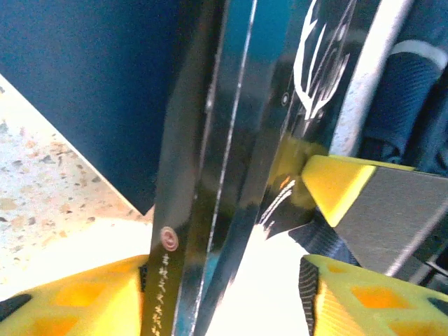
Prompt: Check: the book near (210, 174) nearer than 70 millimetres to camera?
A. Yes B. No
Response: A.

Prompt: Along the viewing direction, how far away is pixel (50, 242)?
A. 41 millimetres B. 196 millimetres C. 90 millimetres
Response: C.

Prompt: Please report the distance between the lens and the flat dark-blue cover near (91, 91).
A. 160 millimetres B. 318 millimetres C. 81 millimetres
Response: C.

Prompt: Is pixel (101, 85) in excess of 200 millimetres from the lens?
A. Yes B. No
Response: B.

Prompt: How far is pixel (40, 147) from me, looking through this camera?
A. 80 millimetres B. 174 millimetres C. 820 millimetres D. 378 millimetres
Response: A.

